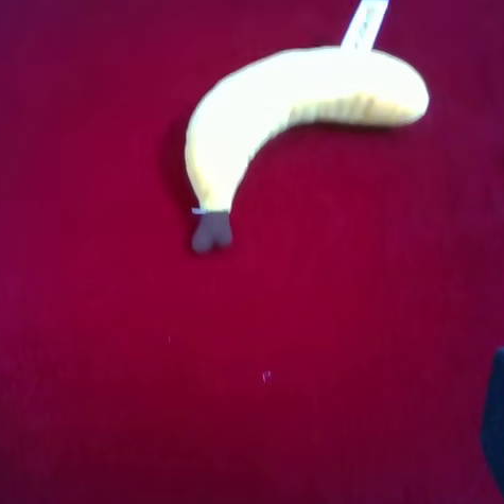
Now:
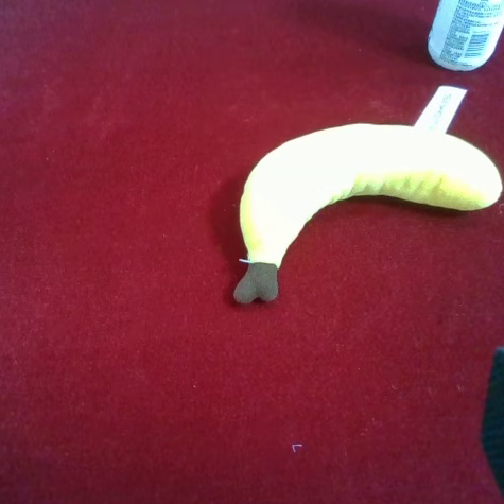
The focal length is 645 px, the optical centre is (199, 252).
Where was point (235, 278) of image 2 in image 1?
[190, 228]
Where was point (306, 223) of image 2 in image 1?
[249, 162]
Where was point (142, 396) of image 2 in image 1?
[124, 352]
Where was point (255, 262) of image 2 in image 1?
[207, 212]
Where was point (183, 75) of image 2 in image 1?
[105, 12]
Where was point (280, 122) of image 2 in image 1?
[212, 53]
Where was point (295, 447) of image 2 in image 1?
[266, 375]
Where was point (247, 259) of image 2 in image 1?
[200, 208]
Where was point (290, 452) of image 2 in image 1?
[262, 381]
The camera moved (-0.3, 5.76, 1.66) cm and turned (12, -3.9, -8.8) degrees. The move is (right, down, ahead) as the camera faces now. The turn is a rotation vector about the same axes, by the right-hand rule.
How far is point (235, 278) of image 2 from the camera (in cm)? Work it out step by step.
In image 1: (190, 228)
Lens distortion: small
With the camera's turn undone = (190, 228) rotated by (-12, 3.9, 8.8) degrees = (227, 366)
Shift in y = 366 - 278 = 88 px
Pixels from centre = 366 - 252 = 114 px
Depth = (focal length * move down - pixels from centre * move ahead) / shift = (645 * 5.76 - 114 * 1.66) / 88 = (3715.2 - 189.24) / 88 = 3525.96 / 88 = 40.1 cm
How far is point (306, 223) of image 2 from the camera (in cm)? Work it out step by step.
In image 1: (249, 162)
Lens distortion: small
With the camera's turn undone = (249, 162) rotated by (-12, 3.9, 8.8) degrees = (296, 309)
Shift in y = 309 - 223 = 86 px
Pixels from centre = 309 - 252 = 57 px
Depth = (focal length * move down - pixels from centre * move ahead) / shift = (645 * 5.76 - 57 * 1.66) / 86 = (3715.2 - 94.62) / 86 = 3620.58 / 86 = 42.1 cm
